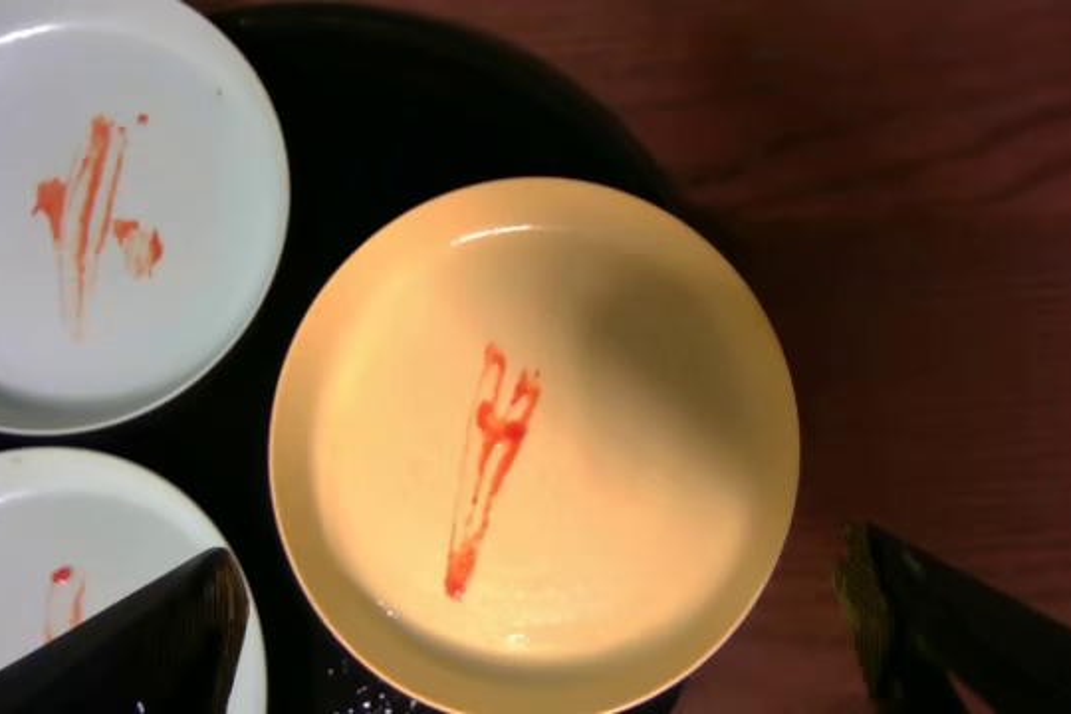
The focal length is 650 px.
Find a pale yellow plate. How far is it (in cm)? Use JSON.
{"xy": [536, 427], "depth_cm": 23.8}
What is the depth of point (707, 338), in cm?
23.0
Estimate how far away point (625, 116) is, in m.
0.274
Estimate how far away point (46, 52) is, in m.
0.266
